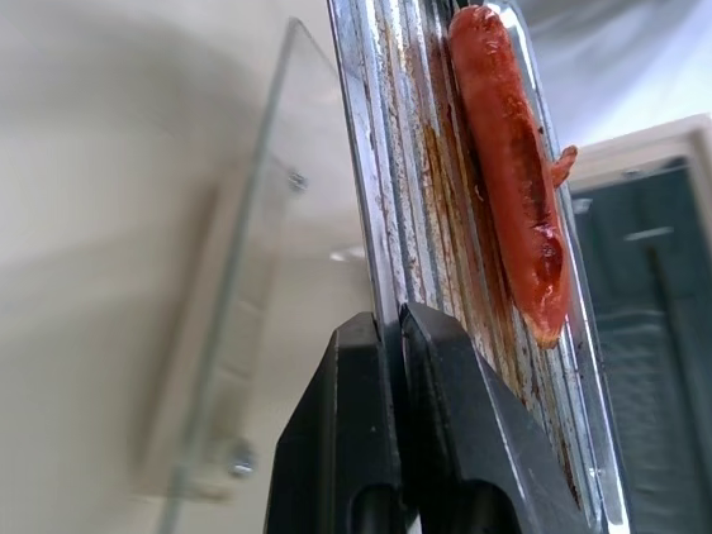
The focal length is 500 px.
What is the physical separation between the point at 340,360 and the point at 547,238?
0.084 meters

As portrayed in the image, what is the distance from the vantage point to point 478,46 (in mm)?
143

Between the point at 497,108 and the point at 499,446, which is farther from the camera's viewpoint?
the point at 497,108

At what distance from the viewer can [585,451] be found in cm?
17.1

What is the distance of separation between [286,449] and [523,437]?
30 mm

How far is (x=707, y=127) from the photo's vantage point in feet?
0.785

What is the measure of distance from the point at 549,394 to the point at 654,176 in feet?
0.527

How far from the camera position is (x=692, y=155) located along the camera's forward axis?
0.240m

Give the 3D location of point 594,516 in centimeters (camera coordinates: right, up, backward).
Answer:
(8.5, -8.9, -17.3)

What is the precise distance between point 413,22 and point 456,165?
4.5 centimetres

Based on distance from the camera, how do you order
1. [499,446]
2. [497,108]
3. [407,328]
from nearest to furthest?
[499,446] < [407,328] < [497,108]

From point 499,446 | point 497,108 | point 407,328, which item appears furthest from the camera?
point 497,108

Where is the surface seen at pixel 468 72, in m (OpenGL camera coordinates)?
(0.032, 0.055, -0.143)

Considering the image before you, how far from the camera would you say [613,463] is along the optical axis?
18.3cm

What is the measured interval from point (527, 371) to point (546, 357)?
0.041 feet

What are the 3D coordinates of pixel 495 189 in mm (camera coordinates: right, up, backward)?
(39, 22, -138)

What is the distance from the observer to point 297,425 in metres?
0.067

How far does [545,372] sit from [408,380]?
96 millimetres

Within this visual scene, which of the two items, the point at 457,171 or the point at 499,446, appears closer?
the point at 499,446

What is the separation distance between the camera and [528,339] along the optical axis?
0.152 meters

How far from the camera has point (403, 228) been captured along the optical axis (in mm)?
112

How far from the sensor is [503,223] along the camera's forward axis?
5.40 inches
